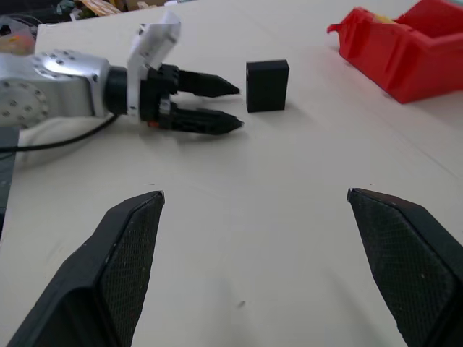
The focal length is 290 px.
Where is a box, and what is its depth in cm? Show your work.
Location: (267, 86)
Endpoints: (267, 61), (267, 110)
Size in pixels = 110 - 61 = 49 px
True size: about 5.7 cm
Distance from the camera = focal length * true size / size in pixels = 290 * 5.7 / 49 = 33.7 cm
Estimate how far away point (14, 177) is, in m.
0.287
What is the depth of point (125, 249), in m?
0.068
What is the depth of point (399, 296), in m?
0.073
